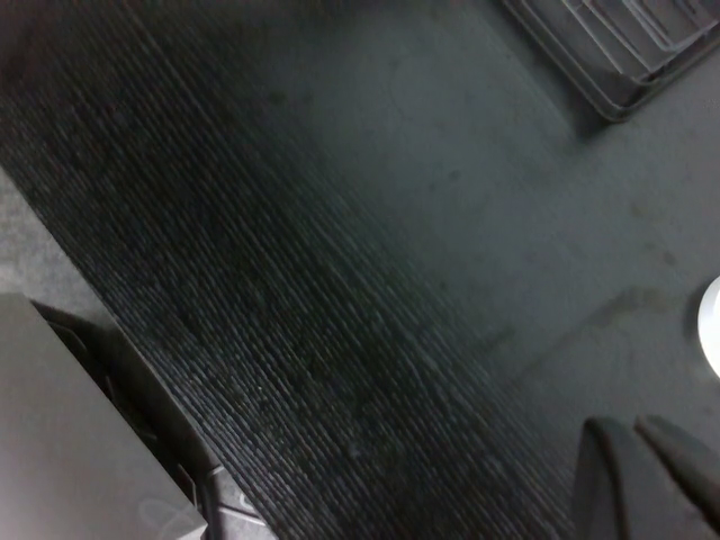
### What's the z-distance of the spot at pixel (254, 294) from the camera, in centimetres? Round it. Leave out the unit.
43

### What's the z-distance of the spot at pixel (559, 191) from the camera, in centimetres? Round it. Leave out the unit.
48

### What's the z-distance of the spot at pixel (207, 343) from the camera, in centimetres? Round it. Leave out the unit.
42

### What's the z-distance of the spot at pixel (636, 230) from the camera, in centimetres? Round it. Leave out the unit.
48

